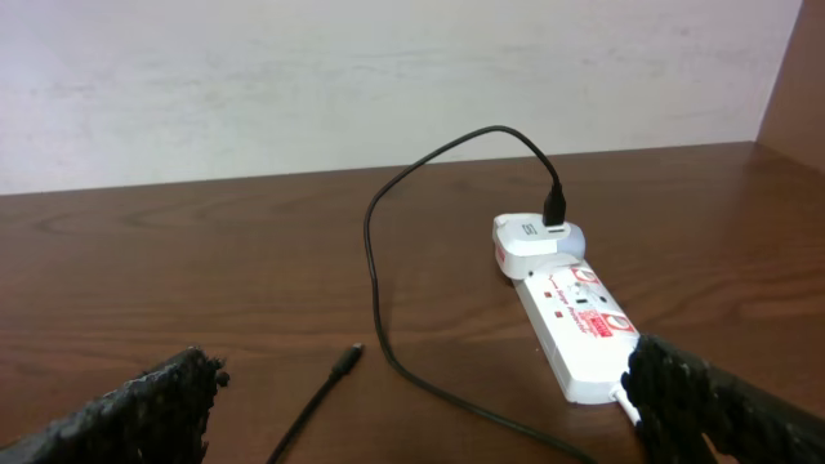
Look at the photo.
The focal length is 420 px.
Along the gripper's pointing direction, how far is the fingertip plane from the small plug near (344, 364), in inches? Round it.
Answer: 6 inches
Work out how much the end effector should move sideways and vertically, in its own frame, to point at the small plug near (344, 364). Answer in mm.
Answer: 47 millimetres left; 143 millimetres down
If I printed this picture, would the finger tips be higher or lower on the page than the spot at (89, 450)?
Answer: higher
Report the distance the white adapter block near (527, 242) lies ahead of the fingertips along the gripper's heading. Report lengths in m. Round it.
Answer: 0.23 metres
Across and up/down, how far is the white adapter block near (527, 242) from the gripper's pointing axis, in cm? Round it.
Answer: 9 centimetres right; 8 centimetres down
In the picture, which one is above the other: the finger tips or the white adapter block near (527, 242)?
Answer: the white adapter block near (527, 242)
